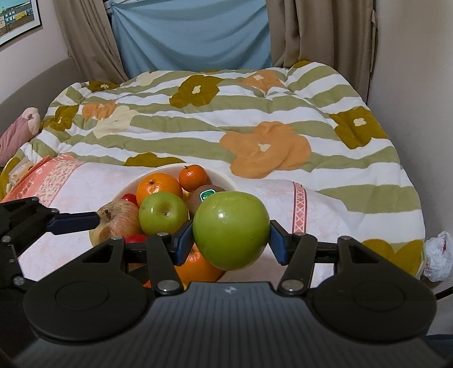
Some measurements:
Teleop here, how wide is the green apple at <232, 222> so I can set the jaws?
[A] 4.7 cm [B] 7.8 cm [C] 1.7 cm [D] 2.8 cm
[A] 4.7 cm
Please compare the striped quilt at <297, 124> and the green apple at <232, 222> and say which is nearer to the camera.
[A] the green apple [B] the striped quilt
[A] the green apple
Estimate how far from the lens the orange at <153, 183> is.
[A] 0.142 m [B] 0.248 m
[B] 0.248 m
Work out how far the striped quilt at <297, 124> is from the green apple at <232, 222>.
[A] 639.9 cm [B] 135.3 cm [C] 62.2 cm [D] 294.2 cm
[C] 62.2 cm
